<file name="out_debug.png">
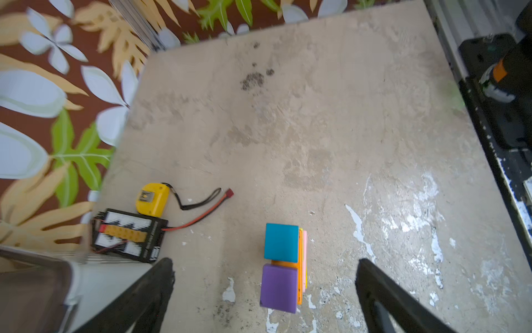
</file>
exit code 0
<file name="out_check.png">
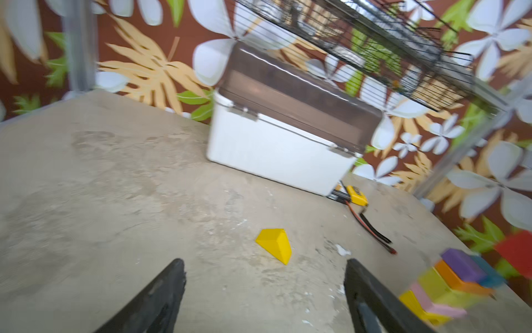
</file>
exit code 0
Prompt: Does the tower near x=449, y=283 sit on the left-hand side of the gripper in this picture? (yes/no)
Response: No.

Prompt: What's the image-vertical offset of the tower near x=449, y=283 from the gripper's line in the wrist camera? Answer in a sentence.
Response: Looking through the wrist camera, the vertical separation between the gripper's forward line and the tower near x=449, y=283 is 12.9 cm down.

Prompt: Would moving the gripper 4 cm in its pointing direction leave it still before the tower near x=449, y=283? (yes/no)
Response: Yes.

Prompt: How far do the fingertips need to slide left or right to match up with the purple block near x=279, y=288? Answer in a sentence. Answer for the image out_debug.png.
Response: Relative to the jaws, the side-to-side position of the purple block near x=279, y=288 is 1.3 cm to the right.

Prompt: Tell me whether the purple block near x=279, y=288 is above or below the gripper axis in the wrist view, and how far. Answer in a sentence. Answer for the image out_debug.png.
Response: In the eye-in-hand camera, the up/down gap between the gripper's aim and the purple block near x=279, y=288 is 6.5 cm down.

